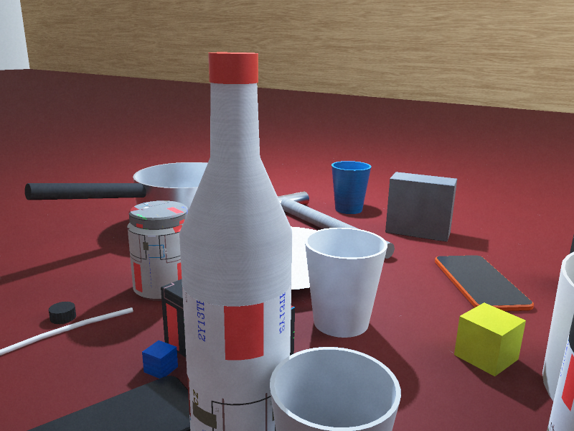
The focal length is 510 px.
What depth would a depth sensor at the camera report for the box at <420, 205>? 32.8 inches
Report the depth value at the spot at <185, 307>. 13.5 inches
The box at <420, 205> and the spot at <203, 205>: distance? 22.9 inches
